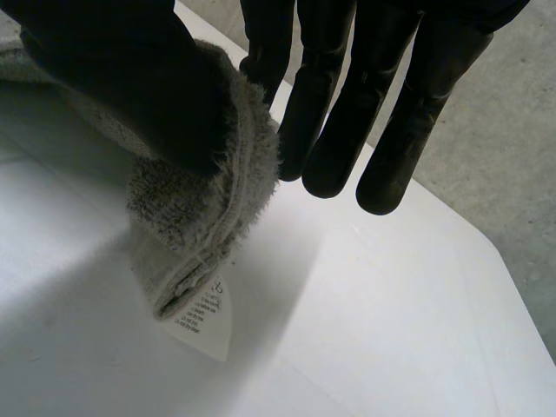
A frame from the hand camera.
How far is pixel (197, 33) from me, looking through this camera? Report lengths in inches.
around 24.0 in

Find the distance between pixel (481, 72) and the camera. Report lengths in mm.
around 555 mm

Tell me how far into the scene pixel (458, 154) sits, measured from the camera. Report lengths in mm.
around 611 mm

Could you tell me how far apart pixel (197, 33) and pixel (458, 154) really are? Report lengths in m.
around 0.515 m

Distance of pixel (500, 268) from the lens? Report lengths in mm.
around 529 mm

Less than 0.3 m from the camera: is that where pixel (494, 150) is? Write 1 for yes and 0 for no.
0

